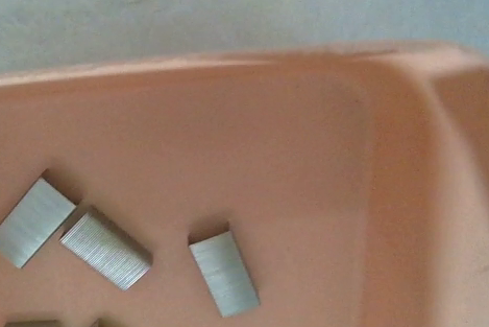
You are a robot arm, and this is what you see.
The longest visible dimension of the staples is 24 mm.
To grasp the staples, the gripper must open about 13 mm.
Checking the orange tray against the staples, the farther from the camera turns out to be the staples.
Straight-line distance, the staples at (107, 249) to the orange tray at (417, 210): 78 mm.
